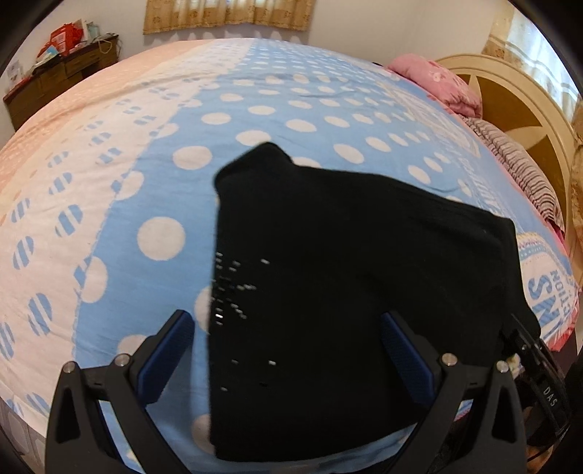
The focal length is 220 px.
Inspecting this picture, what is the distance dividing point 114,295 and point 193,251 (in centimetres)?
5.6

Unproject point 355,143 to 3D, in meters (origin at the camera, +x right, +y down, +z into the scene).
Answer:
(0.076, -0.113, 0.213)

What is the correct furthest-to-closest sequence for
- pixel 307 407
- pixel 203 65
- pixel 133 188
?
1. pixel 203 65
2. pixel 133 188
3. pixel 307 407

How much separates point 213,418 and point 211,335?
4.1 centimetres

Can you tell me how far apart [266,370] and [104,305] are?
9.6cm

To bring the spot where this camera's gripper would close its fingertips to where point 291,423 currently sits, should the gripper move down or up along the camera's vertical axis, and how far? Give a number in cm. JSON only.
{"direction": "down", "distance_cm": 4.1}

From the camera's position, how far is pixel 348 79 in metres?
0.400

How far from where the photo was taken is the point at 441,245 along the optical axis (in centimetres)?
12.1

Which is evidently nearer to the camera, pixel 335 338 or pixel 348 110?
pixel 335 338

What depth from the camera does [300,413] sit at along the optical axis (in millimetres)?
77

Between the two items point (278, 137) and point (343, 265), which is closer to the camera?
point (343, 265)

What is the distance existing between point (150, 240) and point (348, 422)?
0.143 metres

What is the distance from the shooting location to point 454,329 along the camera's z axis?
9.5 cm

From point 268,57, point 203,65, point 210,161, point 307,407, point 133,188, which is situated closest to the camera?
point 307,407

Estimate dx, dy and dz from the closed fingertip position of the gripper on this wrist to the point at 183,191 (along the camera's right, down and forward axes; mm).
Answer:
(-70, -74, 8)

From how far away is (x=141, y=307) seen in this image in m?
0.098

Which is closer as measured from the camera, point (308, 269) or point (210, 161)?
point (308, 269)

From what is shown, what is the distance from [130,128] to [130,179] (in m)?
0.100

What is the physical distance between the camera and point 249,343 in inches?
3.71

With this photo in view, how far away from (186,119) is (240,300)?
201mm

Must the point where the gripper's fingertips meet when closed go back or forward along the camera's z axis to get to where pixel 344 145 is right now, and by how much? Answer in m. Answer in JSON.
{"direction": "forward", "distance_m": 0.074}

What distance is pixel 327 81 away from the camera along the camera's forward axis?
0.351 meters

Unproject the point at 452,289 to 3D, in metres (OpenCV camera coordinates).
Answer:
(0.103, 0.026, 0.108)

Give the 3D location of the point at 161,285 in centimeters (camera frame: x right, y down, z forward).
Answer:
(-6.7, 2.0, 10.6)

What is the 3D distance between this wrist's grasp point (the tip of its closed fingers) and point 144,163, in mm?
156

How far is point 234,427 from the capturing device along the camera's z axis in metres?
0.072

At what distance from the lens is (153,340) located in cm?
7.3
